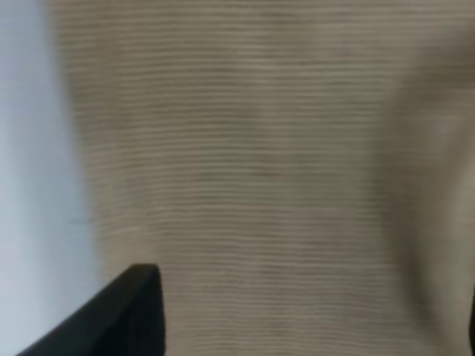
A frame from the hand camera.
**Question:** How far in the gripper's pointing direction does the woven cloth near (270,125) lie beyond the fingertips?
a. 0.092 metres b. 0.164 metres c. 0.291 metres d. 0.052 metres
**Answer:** d

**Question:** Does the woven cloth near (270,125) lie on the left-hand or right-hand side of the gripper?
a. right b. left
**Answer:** b

